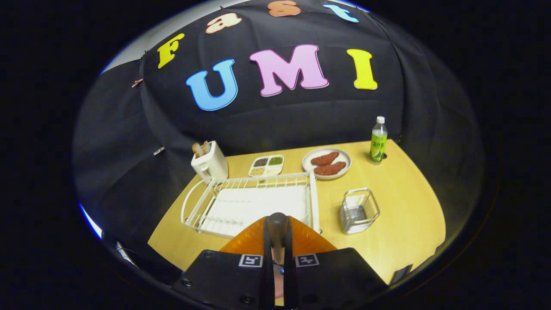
Tell me the distance between the camera and the point located at (311, 240). Measure in cm.
8.8
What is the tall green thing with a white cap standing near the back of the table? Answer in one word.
Bottle
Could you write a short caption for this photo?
A gripper hovers over a wooden table set with kitchen items, with colorful letters on a dark cloth behind it.
Checking: how far is the green bottle located at (378, 140) from my camera right now in cm?
40.9
Which of these two is further from the camera: the small divided tray located at (266, 165), the white dish rack located at (253, 202)?
small divided tray
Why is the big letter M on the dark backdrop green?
The big letter M is actually pink or light purple, not green.
